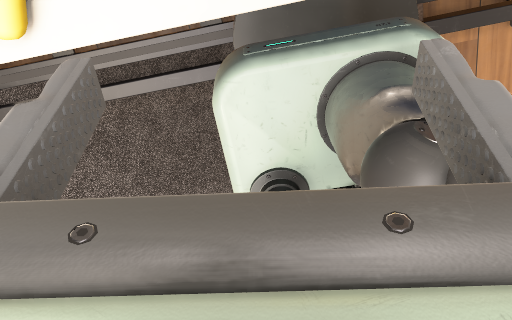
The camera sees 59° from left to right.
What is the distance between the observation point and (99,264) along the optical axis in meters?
0.069

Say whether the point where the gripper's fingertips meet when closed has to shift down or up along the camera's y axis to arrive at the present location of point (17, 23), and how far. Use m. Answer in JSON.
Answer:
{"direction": "up", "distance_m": 0.068}

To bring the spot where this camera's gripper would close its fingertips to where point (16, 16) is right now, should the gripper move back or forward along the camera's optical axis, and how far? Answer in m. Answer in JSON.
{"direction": "forward", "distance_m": 0.166}

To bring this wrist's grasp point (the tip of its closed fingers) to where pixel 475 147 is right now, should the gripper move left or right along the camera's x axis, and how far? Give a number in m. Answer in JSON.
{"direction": "right", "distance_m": 0.054}

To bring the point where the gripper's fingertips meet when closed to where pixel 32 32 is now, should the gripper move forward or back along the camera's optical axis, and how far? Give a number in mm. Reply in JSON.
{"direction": "forward", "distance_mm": 193}

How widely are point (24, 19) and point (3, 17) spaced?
1.5 cm

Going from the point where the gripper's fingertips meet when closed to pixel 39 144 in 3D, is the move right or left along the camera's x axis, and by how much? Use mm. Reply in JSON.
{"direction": "left", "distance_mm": 57}

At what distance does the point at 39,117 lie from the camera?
128 mm

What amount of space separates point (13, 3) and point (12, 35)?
23 mm

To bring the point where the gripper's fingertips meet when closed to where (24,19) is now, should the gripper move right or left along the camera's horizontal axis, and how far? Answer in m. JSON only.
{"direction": "left", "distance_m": 0.169}

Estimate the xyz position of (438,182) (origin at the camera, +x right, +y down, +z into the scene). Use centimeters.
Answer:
(16.8, 2.1, 42.1)

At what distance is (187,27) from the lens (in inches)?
48.77

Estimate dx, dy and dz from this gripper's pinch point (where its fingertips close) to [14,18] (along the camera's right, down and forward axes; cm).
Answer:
(-17.2, -7.1, 16.5)

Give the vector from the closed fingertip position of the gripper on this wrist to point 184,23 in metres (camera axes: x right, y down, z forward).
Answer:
(-0.055, -0.076, 0.193)

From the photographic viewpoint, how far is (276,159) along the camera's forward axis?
0.651m

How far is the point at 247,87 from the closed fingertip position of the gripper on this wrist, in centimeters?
43.6

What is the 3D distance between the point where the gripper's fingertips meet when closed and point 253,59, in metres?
0.435

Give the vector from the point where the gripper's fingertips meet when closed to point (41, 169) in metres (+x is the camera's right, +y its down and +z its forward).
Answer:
(-0.056, 0.033, -0.040)

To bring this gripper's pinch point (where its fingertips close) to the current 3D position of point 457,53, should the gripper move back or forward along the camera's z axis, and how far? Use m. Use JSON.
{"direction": "back", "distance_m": 0.019}

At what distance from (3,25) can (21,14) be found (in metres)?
0.015
